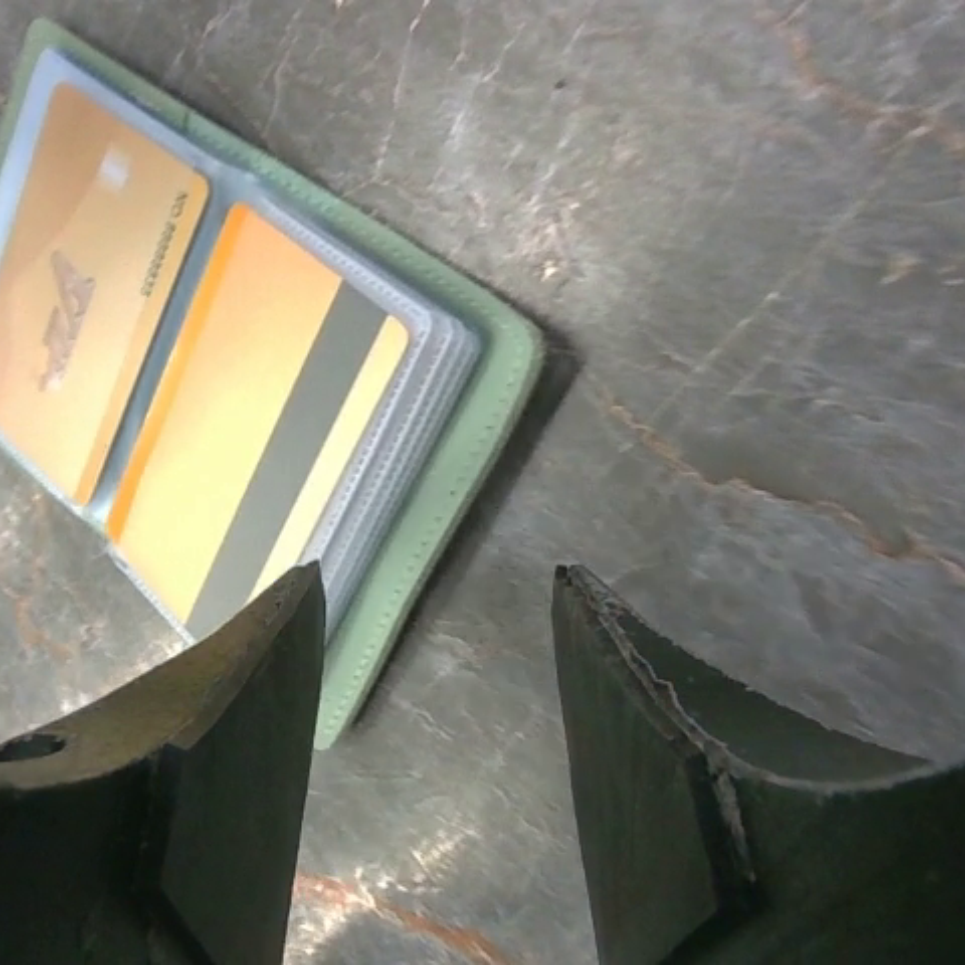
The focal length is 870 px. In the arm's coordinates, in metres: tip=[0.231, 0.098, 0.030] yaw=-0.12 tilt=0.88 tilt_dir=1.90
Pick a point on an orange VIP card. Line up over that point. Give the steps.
Orange VIP card: at (109, 202)
Where the gripper would land: (497, 556)
Error right in the image ≈ -0.084 m
Error up in the image ≈ 0.072 m
Image right, in the arm's axes = (cos(yaw), sin(yaw)) = (cos(-0.12), sin(-0.12)) = (0.993, -0.120)
Image up, in the arm's axes = (-sin(yaw), cos(yaw)) = (0.120, 0.993)
Move = error right × image right + error up × image up = -0.084 × (0.993, -0.120) + 0.072 × (0.120, 0.993) = (-0.075, 0.082) m
New position = tip + move = (0.231, 0.098) + (-0.075, 0.082) = (0.156, 0.180) m
Length of the move = √((-0.075)² + 0.082²) = 0.111 m
Lined up already (within 0.02 m)? 0.111 ≥ 0.02, so no
